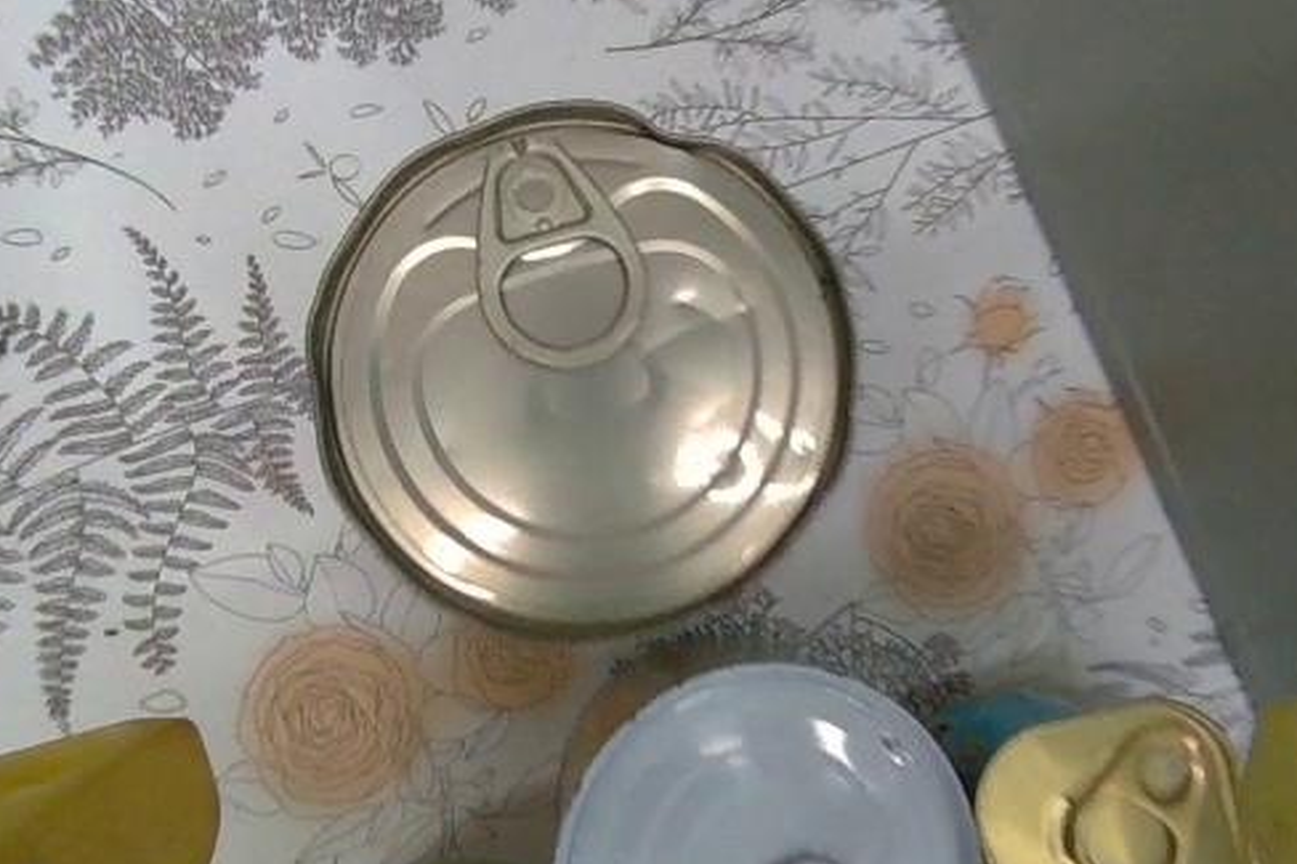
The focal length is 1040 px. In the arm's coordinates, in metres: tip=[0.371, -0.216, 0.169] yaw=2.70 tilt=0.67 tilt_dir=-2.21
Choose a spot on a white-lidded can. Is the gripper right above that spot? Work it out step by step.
White-lidded can: pixel (766, 844)
Going straight down, the gripper lands at: (628, 665)
Gap right in the picture ≈ 0.020 m
Gap up in the picture ≈ -0.027 m
Picture right, in the arm's axes = (cos(yaw), sin(yaw)) = (cos(2.70), sin(2.70)) = (-0.904, 0.427)
Picture up, in the arm's axes = (-sin(yaw), cos(yaw)) = (-0.427, -0.904)
Move = gap right × picture right + gap up × picture up = 0.020 × (-0.904, 0.427) + (-0.027) × (-0.427, -0.904) = (-0.007, 0.033) m
New position = tip + move = (0.371, -0.216) + (-0.007, 0.033) = (0.364, -0.183) m
Length of the move = √((-0.007)² + 0.033²) = 0.034 m
Lined up (within 0.02 m)? 0.034 ≥ 0.02, so no
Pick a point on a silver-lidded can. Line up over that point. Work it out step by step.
Silver-lidded can: pixel (580, 368)
Going straight down, the gripper lands at: (628, 665)
Gap right in the picture ≈ -0.014 m
Gap up in the picture ≈ 0.045 m
Picture right, in the arm's axes = (cos(yaw), sin(yaw)) = (cos(2.70), sin(2.70)) = (-0.904, 0.427)
Picture up, in the arm's axes = (-sin(yaw), cos(yaw)) = (-0.427, -0.904)
Move = gap right × picture right + gap up × picture up = -0.014 × (-0.904, 0.427) + 0.045 × (-0.427, -0.904) = (-0.007, -0.047) m
New position = tip + move = (0.371, -0.216) + (-0.007, -0.047) = (0.364, -0.263) m
Length of the move = √((-0.007)² + (-0.047)²) = 0.048 m
Lined up before the move (within 0.02 m)? 0.048 ≥ 0.02, so no
